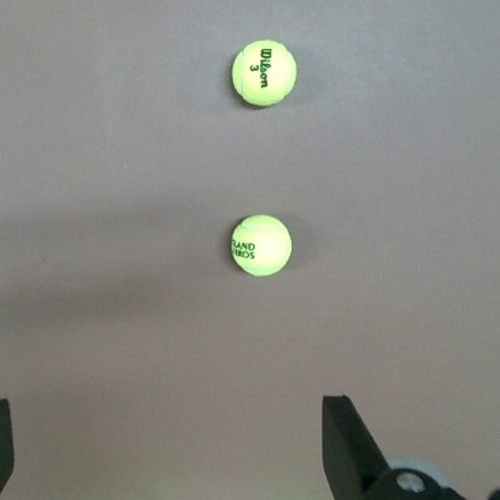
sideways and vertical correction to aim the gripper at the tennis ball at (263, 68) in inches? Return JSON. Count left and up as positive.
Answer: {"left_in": -3.0, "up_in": 6.5}
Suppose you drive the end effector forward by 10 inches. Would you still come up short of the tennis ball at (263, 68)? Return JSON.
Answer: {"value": true}
